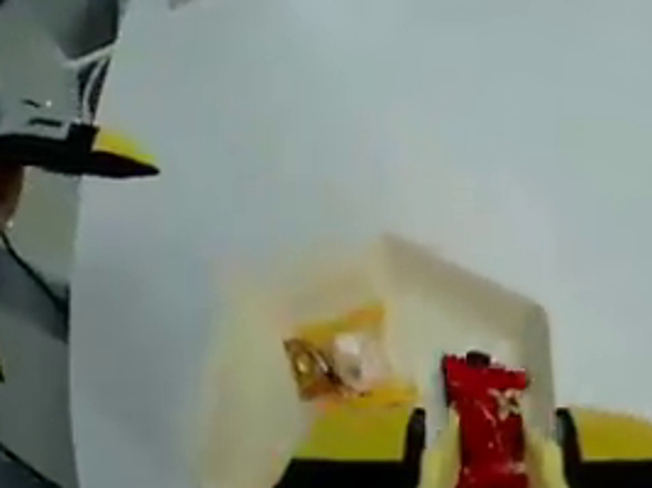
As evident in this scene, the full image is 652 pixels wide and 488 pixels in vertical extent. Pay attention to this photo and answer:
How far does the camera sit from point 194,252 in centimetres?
40.6

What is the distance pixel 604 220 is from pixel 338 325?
0.671ft

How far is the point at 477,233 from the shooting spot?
35.3cm

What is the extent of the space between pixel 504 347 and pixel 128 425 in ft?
0.84

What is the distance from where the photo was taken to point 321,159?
438 millimetres

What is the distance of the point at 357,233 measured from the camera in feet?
1.25

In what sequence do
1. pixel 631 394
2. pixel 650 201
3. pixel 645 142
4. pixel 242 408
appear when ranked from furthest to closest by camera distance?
pixel 645 142 > pixel 650 201 > pixel 242 408 > pixel 631 394

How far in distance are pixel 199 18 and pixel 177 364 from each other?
545mm

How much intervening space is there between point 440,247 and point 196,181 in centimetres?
23.2

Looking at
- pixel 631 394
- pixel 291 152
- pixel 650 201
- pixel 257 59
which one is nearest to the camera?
pixel 631 394

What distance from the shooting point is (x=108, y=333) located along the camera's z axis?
14.83 inches

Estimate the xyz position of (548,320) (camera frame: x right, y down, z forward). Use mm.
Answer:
(118, 44, 260)

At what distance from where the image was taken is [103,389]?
1.136 feet

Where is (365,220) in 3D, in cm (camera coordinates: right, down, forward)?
(2.9, -1.7, 38.5)

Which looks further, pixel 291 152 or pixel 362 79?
pixel 362 79

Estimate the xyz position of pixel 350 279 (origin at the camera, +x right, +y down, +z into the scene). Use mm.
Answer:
(16, 23, 337)

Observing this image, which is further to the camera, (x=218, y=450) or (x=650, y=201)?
(x=650, y=201)

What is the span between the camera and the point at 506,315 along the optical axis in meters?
0.29

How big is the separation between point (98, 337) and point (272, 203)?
0.593 feet

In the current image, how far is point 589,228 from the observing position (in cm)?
33.1

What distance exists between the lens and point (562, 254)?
0.32 m

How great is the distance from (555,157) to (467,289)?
0.16 meters

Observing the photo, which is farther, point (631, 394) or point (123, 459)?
point (123, 459)
